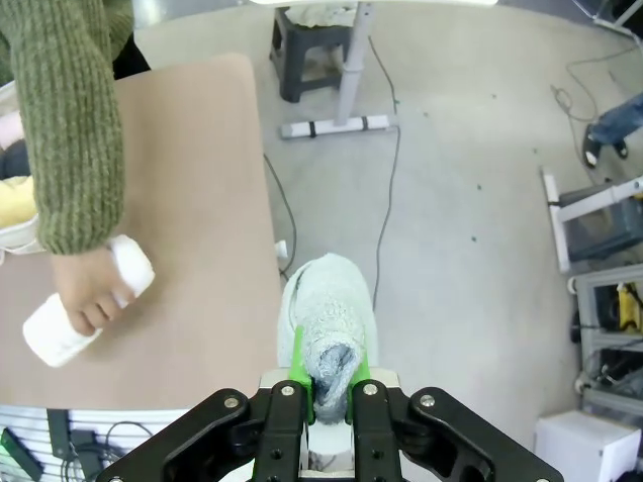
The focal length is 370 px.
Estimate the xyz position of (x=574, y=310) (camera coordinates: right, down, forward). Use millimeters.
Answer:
(1234, 332, 1469)

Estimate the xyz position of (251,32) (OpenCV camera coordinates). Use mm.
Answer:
(-352, -1048, 1621)

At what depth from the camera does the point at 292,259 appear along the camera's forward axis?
4.718 feet

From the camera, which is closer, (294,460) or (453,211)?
(294,460)

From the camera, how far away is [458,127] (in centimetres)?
158.2

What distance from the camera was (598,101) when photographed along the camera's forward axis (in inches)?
67.04

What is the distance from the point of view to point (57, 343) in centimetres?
38.7

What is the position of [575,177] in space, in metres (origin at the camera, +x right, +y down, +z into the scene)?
(1.334, -0.343, 1.588)

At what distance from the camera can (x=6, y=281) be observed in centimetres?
51.5

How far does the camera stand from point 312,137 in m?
1.533

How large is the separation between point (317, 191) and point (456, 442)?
1430 millimetres

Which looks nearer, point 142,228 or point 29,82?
point 29,82

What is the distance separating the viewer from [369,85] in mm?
1591

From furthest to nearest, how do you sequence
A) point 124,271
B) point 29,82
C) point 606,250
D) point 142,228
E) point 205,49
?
point 205,49 > point 606,250 > point 142,228 > point 124,271 > point 29,82

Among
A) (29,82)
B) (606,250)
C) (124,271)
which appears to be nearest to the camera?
(29,82)

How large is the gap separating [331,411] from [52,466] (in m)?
0.932

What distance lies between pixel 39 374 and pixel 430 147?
1.596 m

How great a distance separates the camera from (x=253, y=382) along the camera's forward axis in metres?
0.519

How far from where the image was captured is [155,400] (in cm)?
50.4

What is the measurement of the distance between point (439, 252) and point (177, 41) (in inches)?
64.23

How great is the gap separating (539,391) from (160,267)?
166.4 centimetres

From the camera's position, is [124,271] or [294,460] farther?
[124,271]

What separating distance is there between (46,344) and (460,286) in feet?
4.717
